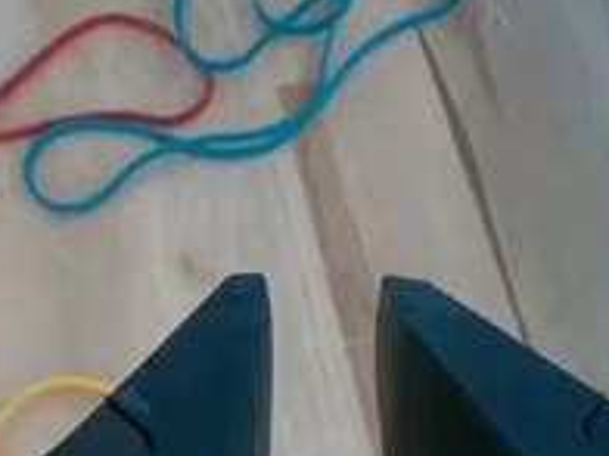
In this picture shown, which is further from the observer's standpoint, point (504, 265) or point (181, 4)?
point (181, 4)

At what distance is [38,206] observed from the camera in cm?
27.5

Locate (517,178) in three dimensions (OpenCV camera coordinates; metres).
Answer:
(0.057, -0.014, 0.276)

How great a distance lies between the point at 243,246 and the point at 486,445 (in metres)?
0.197

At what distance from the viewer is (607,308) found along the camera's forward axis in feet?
0.863

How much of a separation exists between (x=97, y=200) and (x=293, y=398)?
0.249ft

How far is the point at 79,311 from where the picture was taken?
0.264 m

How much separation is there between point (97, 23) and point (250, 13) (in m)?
0.045

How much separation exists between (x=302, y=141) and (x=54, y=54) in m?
0.079

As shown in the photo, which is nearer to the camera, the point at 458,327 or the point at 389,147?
the point at 458,327

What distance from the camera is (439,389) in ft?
0.281

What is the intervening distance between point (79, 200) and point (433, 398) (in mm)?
202

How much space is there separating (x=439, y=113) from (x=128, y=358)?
10.8 cm

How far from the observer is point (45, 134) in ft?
0.924

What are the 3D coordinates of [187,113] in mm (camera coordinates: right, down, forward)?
(-33, -33, 283)

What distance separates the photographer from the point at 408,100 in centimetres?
28.6

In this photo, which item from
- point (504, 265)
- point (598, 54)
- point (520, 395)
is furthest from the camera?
point (598, 54)

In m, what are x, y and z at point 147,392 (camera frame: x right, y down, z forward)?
(-0.012, 0.012, 0.077)

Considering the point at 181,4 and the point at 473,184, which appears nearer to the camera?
the point at 473,184

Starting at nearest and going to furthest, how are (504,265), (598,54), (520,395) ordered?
(520,395), (504,265), (598,54)

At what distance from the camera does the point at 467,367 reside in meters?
0.085

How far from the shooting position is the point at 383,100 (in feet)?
0.937

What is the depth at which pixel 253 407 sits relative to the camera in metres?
0.077
